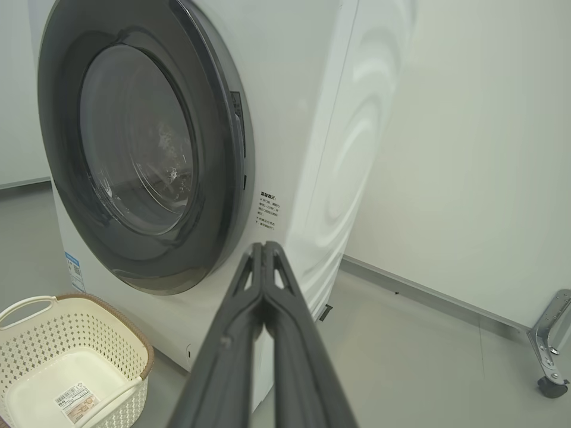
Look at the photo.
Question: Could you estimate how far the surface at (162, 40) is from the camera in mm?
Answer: 322 mm

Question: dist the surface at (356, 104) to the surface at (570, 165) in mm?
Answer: 673 mm

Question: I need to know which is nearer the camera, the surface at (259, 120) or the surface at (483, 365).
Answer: the surface at (259, 120)

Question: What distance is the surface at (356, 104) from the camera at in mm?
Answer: 403 mm

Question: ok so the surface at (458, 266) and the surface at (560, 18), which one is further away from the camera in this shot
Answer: the surface at (458, 266)

